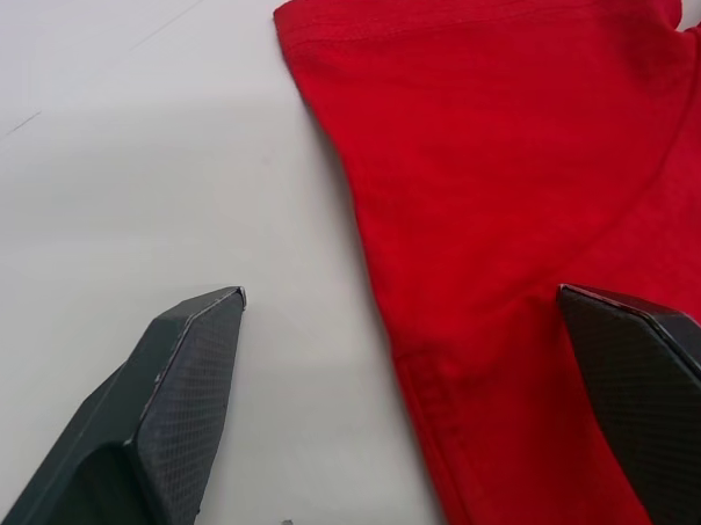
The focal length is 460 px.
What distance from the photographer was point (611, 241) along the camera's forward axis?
0.106 meters

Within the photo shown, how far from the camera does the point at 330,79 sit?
12.6 centimetres

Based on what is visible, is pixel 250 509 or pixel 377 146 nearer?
pixel 250 509

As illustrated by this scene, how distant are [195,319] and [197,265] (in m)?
0.034

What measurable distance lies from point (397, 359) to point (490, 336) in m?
0.019

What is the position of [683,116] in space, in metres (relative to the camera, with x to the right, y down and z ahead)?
(0.092, -0.040, 0.124)

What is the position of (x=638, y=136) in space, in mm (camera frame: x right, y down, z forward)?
(78, -34, 122)

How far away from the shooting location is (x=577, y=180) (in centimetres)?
11.3

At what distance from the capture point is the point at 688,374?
61mm

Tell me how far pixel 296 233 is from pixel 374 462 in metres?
0.052

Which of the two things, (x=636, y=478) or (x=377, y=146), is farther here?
(x=377, y=146)

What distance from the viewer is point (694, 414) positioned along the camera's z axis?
0.060m

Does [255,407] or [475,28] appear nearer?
[255,407]

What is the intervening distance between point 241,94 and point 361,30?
40mm

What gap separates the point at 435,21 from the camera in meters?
0.138

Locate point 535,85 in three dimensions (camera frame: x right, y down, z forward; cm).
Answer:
(5.4, -5.2, 13.2)

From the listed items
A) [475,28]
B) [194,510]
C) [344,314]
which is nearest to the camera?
[194,510]

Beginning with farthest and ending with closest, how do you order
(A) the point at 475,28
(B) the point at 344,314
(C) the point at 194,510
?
1. (A) the point at 475,28
2. (B) the point at 344,314
3. (C) the point at 194,510

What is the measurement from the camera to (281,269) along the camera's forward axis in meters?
0.103

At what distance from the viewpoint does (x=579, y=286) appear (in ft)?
0.297

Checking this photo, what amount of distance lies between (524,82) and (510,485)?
10.8 cm

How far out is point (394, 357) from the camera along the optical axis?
0.095 m

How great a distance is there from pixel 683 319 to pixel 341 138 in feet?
0.272
